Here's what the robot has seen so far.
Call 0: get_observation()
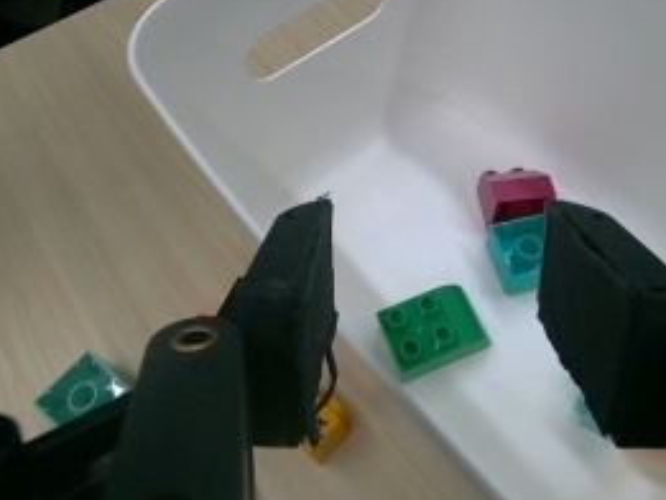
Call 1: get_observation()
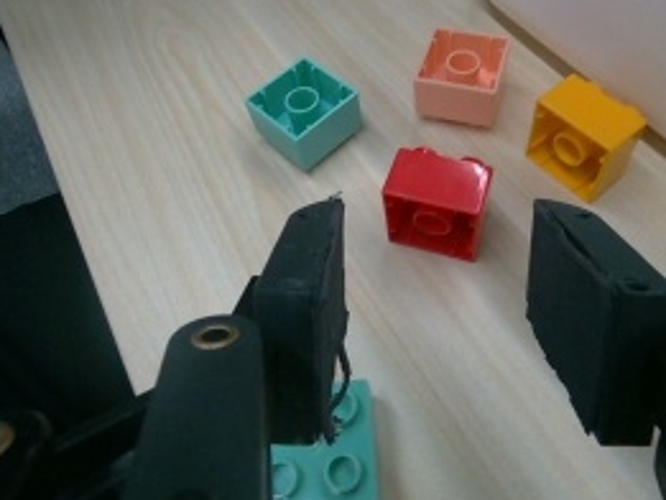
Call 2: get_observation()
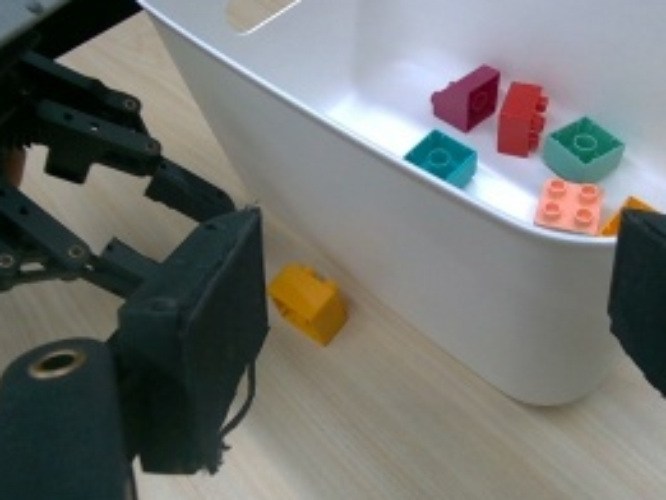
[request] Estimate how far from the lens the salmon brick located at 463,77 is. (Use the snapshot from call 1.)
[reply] About 212 mm
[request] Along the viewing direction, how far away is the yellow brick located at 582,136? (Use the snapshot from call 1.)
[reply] About 189 mm
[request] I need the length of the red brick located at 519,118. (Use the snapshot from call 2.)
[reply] About 43 mm
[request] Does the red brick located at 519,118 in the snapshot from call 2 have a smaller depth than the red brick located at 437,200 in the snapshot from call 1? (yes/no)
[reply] No
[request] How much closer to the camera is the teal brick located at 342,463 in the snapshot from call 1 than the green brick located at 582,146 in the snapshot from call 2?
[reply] 180 mm
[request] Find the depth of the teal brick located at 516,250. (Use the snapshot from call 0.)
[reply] About 274 mm
